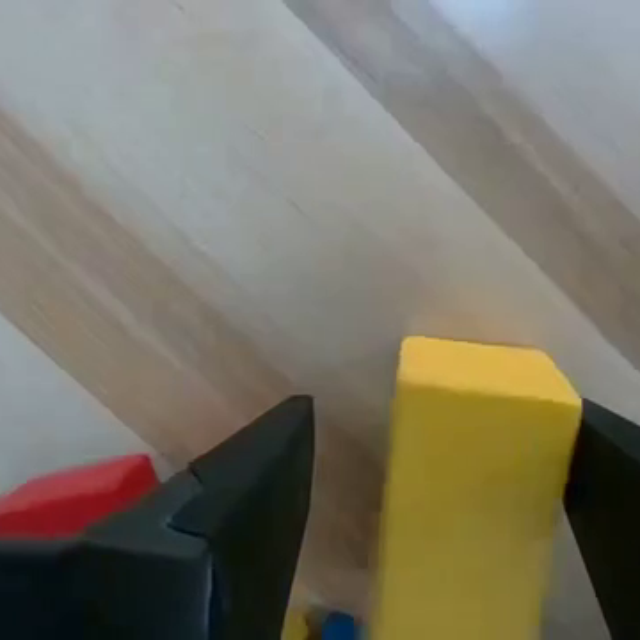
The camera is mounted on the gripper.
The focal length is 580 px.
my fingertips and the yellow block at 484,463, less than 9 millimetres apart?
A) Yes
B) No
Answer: B)
